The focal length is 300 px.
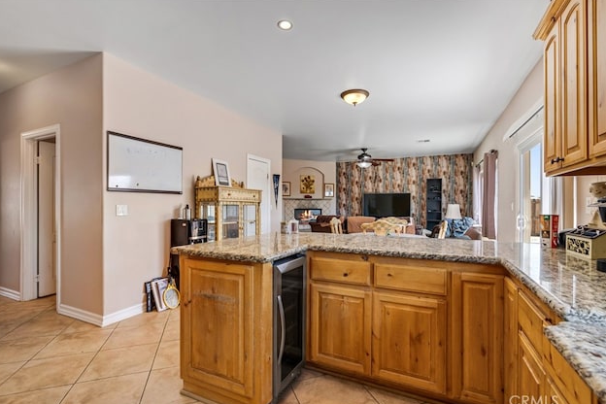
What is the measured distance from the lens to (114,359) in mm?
2228

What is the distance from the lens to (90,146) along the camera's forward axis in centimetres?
290

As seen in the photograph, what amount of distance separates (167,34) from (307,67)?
1.34 m

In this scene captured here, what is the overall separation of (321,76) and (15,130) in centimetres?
376

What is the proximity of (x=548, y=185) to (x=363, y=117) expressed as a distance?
9.01ft

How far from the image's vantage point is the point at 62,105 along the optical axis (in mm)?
3144

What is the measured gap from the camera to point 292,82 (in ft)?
11.6

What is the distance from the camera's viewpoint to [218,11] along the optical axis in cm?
222

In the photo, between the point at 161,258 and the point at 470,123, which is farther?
the point at 470,123

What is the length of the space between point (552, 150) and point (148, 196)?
3482mm

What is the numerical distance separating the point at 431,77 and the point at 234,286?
3112mm

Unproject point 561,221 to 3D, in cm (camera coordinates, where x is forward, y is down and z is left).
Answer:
(245, 16, -211)

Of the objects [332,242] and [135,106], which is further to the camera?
[135,106]

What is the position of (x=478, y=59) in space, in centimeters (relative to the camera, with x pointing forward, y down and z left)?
(295, -140, -173)

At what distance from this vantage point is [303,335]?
1981mm

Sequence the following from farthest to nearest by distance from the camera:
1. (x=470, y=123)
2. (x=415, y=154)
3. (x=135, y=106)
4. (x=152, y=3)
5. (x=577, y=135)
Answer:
(x=415, y=154), (x=470, y=123), (x=135, y=106), (x=152, y=3), (x=577, y=135)

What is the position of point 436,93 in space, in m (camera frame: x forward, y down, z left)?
(3.84, -1.39, -1.71)

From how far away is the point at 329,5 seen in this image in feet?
7.05

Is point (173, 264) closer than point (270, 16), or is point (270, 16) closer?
point (270, 16)

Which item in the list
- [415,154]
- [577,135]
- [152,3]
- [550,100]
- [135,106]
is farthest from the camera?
[415,154]

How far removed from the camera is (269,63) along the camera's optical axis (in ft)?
10.0

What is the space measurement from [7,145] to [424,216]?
9202mm

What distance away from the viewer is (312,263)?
197 cm
